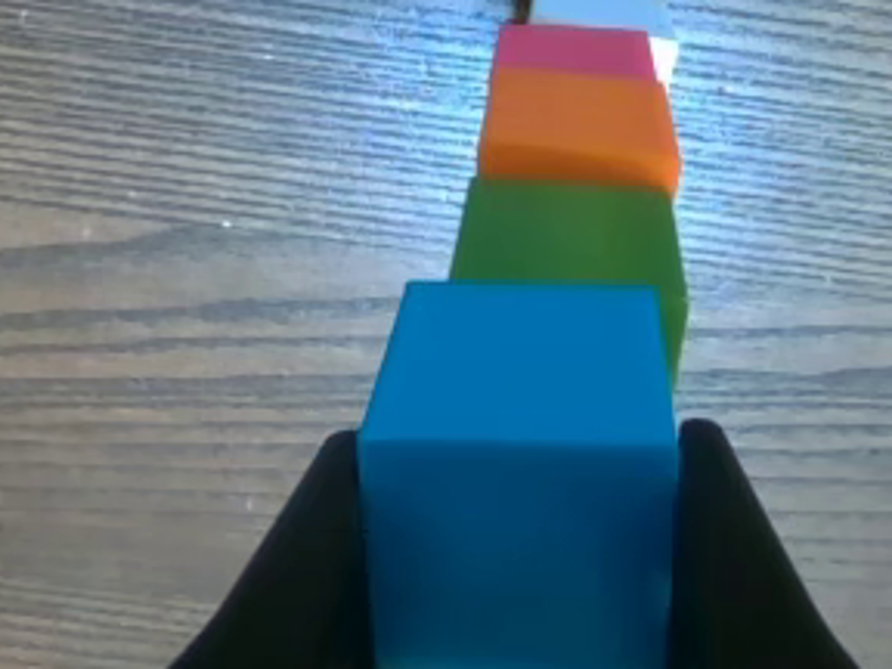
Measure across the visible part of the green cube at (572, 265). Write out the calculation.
True size ≈ 2.6 cm
Edges: (460, 241), (687, 291)
Apparent size = √((687 − 460)² + (291 − 241)²) = 232 px
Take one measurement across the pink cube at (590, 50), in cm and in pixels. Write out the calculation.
True size ≈ 2.3 cm
Edges: (501, 43), (652, 56)
Apparent size = √((652 − 501)² + (56 − 43)²) = 152 px
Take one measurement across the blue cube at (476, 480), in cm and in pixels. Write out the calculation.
True size ≈ 2.6 cm
Edges: (359, 478), (675, 484)
Apparent size = √((675 − 359)² + (484 − 478)²) = 316 px
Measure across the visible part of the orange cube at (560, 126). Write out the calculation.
True size ≈ 2.4 cm
Edges: (485, 120), (673, 137)
Apparent size = √((673 − 485)² + (137 − 120)²) = 189 px
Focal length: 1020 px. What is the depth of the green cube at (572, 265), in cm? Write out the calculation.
Depth = focal length × true size ÷ apparent size = 1020 × 2.6 ÷ 232 = 11.4 cm
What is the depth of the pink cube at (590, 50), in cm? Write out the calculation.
Depth = focal length × true size ÷ apparent size = 1020 × 2.3 ÷ 152 = 15.4 cm
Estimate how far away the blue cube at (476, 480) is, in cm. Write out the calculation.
Depth = focal length × true size ÷ apparent size = 1020 × 2.6 ÷ 316 = 8.4 cm
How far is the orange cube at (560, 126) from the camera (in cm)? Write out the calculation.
Depth = focal length × true size ÷ apparent size = 1020 × 2.4 ÷ 189 = 13.0 cm
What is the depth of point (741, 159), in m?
0.212
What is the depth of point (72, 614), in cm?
28.5
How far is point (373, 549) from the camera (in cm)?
8.6
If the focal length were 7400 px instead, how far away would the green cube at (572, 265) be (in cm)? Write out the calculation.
Depth = focal length × true size ÷ apparent size = 7400 × 2.6 ÷ 232 = 82.9 cm
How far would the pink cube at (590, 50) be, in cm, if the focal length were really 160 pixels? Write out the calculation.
Depth = focal length × true size ÷ apparent size = 160 × 2.3 ÷ 152 = 2.4 cm
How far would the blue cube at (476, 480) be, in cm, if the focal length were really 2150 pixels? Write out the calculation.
Depth = focal length × true size ÷ apparent size = 2150 × 2.6 ÷ 316 = 17.7 cm
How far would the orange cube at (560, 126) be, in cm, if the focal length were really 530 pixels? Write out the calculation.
Depth = focal length × true size ÷ apparent size = 530 × 2.4 ÷ 189 = 6.7 cm
